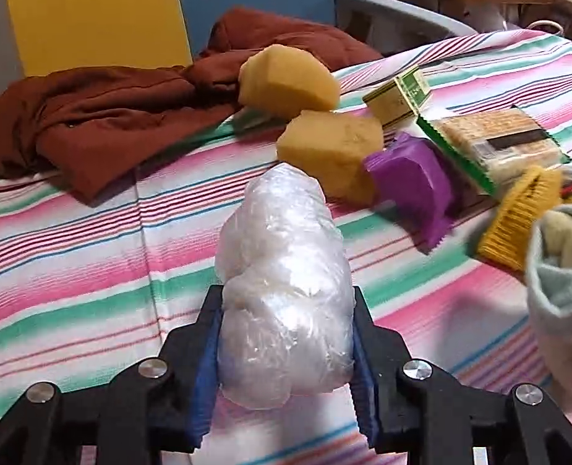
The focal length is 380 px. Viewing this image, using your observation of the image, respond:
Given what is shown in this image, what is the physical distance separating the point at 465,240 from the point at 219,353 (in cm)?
15.8

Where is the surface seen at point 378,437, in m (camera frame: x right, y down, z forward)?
(0.019, 0.042, 0.068)

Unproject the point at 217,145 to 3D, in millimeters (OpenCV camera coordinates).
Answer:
(-53, -66, 284)

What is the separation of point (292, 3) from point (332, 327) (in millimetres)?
881

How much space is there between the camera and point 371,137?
0.749ft

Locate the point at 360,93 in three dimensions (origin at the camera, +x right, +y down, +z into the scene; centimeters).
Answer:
(6.9, -12.7, 33.0)

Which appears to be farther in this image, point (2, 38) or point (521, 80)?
point (2, 38)

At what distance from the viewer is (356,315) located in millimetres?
103

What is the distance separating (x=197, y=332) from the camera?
0.313 feet

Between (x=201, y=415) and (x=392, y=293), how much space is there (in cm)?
12.3

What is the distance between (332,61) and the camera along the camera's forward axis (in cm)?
49.0

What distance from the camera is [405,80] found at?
0.253 metres

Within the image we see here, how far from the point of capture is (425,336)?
0.517 feet

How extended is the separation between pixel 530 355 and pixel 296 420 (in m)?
0.107

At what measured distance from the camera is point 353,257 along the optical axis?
0.197 metres

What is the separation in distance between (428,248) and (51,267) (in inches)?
8.66

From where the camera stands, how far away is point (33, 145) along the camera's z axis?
24.9 centimetres

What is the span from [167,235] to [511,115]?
9.34 inches

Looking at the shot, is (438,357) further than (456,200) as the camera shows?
No

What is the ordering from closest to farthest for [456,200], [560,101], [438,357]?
[438,357] → [456,200] → [560,101]

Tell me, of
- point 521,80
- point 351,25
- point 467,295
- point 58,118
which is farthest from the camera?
point 351,25

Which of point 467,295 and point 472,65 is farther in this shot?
point 472,65

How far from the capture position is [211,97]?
11.82 inches
